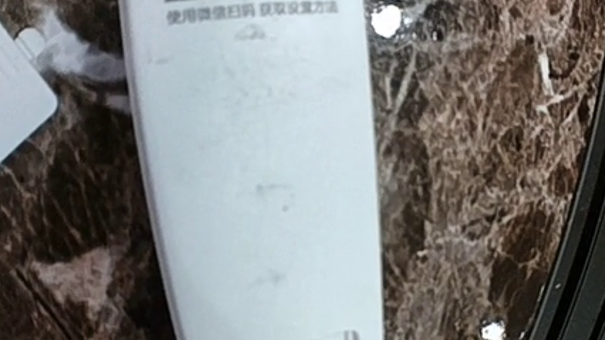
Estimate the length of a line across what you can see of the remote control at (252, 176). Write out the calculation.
Real size ≈ 3.5 cm
Endpoints: (146, 185), (376, 166)
Size in the image = √((376 − 146)² + (185 − 166)²) = 231 px
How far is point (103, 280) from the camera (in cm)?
8.4
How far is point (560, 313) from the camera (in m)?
0.141
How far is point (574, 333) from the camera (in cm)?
14.7
